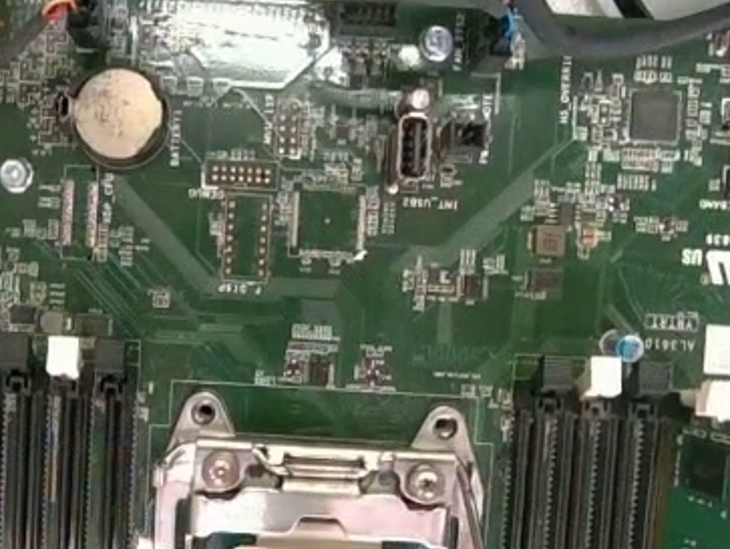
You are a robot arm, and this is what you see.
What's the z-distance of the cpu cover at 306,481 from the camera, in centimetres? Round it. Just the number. 18
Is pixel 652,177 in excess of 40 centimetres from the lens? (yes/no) no
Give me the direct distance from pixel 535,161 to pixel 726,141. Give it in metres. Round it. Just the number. 0.04
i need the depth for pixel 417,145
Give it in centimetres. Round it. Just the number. 18
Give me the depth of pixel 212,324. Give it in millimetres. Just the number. 182
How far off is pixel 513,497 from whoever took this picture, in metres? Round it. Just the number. 0.19
